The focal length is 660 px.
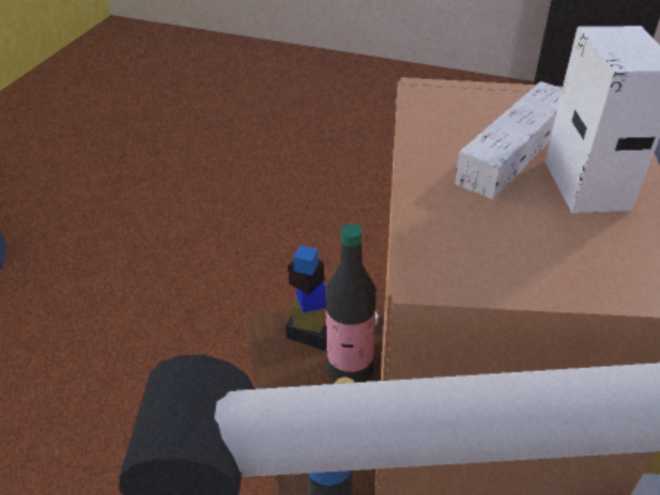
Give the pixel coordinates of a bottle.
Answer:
(351, 313)

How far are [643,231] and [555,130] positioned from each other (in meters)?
0.136

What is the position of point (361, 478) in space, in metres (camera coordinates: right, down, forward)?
(0.047, 0.341, 0.954)

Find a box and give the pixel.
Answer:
(508, 142)

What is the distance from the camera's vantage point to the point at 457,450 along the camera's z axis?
46.9cm

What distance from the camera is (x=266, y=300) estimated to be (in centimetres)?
256.2

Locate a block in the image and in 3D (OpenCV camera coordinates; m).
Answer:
(305,260), at (-0.035, 0.021, 1.025)

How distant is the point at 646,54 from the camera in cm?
55.9

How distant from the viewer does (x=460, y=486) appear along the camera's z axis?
2.350ft

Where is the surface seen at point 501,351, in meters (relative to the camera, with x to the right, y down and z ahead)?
(0.151, 0.091, 0.564)

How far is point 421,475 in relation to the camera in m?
0.707

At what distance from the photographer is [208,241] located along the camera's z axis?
9.295ft

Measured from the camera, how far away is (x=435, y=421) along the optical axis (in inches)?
18.42

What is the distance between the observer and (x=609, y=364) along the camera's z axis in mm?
562
